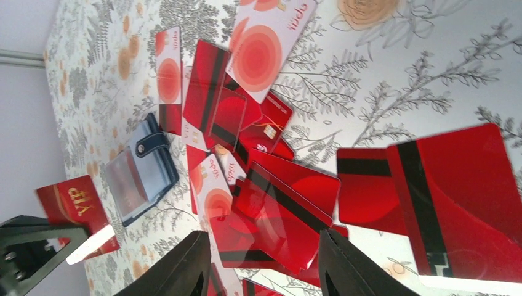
Question: How far in front of the tool tip does the red vip card at 370,209 sit along the gripper's pointing direction, ignoring sideways offset in centimeters?
Answer: Close to 7.0 centimetres.

Question: is it lined up with the red vip card at 370,209 within 4 centimetres or not
Answer: No.

Question: fingertips to the card holder at 142,172, forward component along the tool axis only in centimeters?
Answer: Roughly 24.3 centimetres.

Question: Need the left-right offset of the card holder at 142,172 wrt the fingertips. Measure in centimeters.
Answer: Just about 17.6 centimetres to the left.

